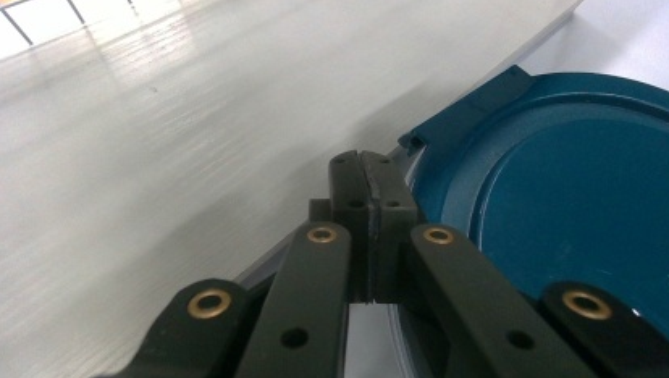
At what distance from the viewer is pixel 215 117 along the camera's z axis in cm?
16.6

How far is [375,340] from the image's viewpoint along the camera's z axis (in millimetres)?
143

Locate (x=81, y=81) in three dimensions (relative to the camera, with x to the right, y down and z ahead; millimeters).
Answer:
(-121, -51, 167)

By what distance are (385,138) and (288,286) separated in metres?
0.118

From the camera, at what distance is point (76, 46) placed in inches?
6.93

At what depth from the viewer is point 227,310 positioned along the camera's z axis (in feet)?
0.199

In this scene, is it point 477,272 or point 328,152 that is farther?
point 328,152

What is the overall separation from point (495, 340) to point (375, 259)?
4.0 centimetres

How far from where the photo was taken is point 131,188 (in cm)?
14.7

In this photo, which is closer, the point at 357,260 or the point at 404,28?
the point at 357,260

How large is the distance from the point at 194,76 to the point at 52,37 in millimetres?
75

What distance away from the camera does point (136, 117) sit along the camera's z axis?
0.530 feet

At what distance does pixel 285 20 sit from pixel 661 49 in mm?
249

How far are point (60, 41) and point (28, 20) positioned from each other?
0.018 metres

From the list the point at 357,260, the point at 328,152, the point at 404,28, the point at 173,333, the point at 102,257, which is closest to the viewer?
the point at 173,333

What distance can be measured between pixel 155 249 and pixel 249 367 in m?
0.106

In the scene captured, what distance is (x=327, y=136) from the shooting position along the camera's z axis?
167 mm

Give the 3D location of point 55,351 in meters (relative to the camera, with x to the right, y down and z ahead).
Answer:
(-0.095, 0.055, 0.118)

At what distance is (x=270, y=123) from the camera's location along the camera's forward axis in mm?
167

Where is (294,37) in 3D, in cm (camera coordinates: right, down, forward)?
(-2.2, -8.3, 19.2)

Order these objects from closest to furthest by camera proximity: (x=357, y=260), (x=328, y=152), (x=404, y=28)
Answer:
(x=357, y=260)
(x=328, y=152)
(x=404, y=28)

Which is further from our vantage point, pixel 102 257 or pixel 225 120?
pixel 225 120

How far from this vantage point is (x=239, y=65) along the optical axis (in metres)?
0.180
